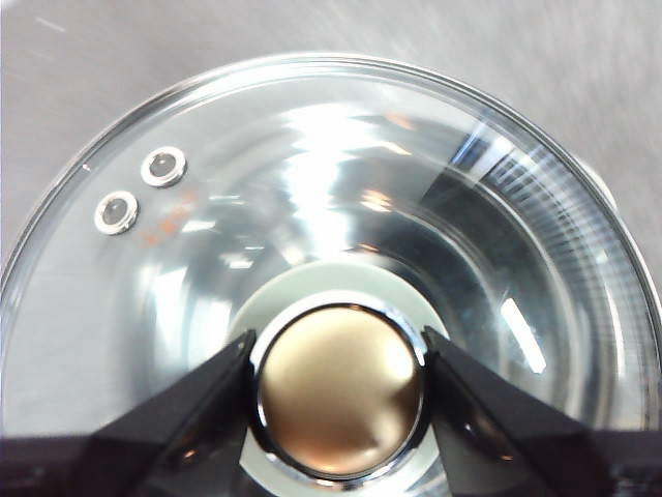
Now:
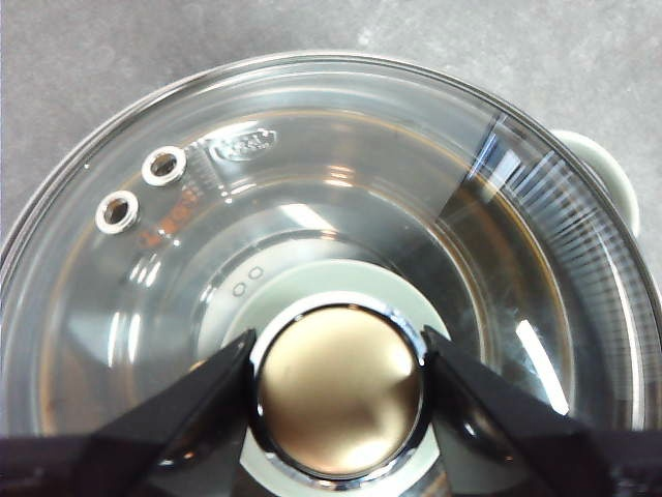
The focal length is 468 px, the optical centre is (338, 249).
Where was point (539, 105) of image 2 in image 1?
hidden
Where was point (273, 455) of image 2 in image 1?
moved
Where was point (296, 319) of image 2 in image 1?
moved
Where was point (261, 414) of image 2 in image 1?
moved
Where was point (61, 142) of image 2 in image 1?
hidden
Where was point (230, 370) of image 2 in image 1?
on the gripper
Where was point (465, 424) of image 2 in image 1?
on the gripper
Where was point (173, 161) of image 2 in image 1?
moved
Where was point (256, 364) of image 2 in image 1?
moved
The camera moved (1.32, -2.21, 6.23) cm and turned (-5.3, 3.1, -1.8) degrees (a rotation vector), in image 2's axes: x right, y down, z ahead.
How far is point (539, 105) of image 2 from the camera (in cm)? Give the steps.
Same point in image 1: hidden, so can't triangulate
Depth ≈ 35.2 cm
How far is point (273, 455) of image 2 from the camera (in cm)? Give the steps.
Same point in image 1: it moved, so can't triangulate
Depth ≈ 10.4 cm
